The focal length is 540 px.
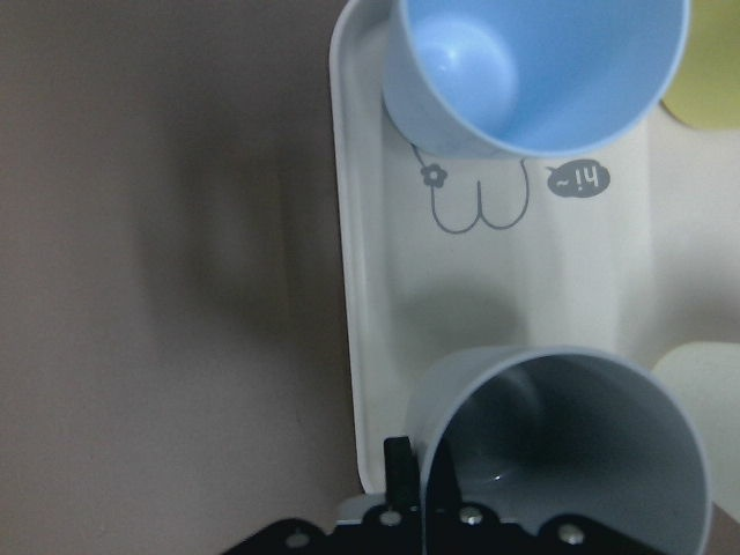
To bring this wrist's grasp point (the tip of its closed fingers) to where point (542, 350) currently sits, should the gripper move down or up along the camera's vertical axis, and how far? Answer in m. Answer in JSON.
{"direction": "up", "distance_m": 0.036}

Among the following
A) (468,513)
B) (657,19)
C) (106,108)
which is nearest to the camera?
(468,513)

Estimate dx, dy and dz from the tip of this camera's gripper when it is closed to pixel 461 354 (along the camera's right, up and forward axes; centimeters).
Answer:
(2.3, 2.8, 5.1)

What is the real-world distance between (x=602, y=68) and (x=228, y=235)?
5.58 inches

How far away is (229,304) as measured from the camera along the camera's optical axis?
0.690 feet

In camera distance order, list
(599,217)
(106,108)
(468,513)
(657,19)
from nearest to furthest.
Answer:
1. (468,513)
2. (657,19)
3. (106,108)
4. (599,217)

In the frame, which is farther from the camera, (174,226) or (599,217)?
(599,217)

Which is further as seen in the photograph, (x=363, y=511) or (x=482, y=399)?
(x=482, y=399)

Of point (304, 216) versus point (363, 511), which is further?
point (304, 216)

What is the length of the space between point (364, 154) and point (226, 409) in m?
0.115

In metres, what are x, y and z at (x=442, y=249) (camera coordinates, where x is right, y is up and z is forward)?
(0.028, 0.013, 0.221)

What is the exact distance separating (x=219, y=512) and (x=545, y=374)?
0.141 m

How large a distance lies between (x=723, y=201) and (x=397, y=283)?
0.153 metres

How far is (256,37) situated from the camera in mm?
203

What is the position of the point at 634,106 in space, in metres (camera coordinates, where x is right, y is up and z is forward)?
(0.070, 0.046, 0.143)

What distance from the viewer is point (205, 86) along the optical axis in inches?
7.95

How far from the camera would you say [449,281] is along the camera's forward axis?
0.730ft

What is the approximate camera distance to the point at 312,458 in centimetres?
22.1

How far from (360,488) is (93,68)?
0.193m

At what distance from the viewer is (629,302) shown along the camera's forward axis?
23.6cm

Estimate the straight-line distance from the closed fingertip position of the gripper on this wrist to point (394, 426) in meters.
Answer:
0.062

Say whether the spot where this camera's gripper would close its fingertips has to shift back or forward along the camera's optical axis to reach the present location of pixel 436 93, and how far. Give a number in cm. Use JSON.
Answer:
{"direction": "back", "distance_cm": 3.3}

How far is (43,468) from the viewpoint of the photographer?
20.4 cm

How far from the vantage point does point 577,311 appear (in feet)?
0.763

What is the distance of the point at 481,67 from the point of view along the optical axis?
0.215 m

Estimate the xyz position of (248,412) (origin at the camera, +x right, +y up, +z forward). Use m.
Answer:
(-0.050, -0.053, 0.214)

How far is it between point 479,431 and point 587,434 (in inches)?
1.74
